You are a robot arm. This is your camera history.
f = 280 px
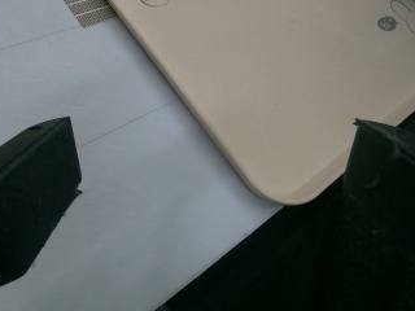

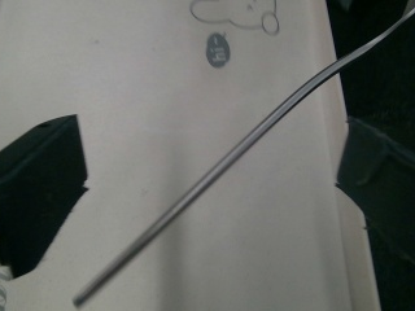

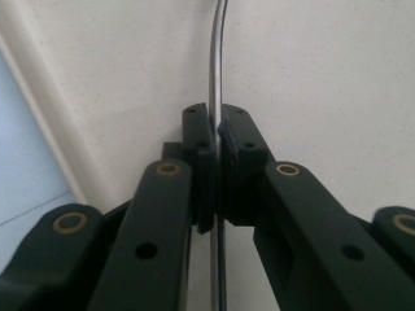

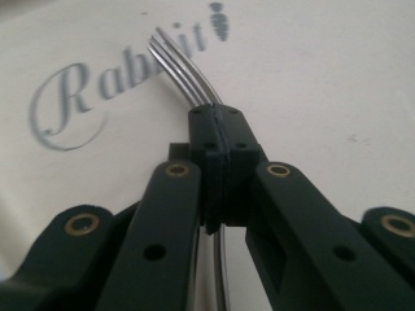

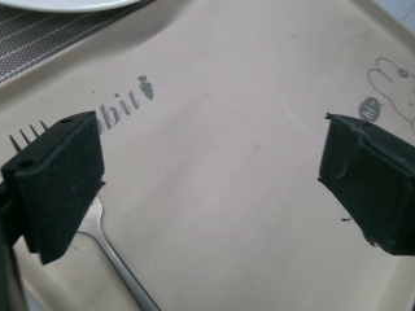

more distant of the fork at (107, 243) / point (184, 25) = point (184, 25)
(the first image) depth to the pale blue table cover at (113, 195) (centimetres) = 16.9
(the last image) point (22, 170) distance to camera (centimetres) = 6.6
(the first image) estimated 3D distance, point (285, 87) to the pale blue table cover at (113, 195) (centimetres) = 16.4
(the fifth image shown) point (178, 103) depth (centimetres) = 19.8
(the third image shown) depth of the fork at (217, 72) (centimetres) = 10.0
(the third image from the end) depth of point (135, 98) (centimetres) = 10.5
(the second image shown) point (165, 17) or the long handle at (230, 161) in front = long handle at (230, 161)
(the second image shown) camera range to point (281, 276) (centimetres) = 17.1
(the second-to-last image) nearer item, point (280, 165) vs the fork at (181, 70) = point (280, 165)
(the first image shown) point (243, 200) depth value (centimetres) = 19.1
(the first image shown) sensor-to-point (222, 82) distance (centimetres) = 22.5
